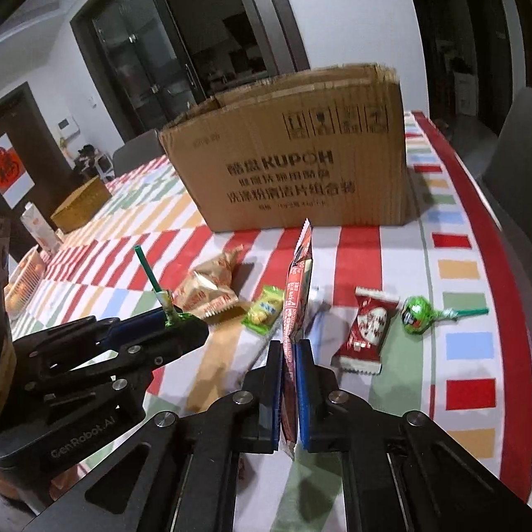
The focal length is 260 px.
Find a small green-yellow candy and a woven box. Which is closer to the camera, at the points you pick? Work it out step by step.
Small green-yellow candy: pixel (264, 314), depth ≈ 20.2 cm
Woven box: pixel (81, 204), depth ≈ 57.4 cm
Comparison: 20.2 < 57.4
Closer: small green-yellow candy
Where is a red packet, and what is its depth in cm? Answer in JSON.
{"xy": [368, 330], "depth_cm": 16.5}
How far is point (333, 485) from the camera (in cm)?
12.0
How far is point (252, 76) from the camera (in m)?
2.587
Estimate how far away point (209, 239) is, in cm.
31.7
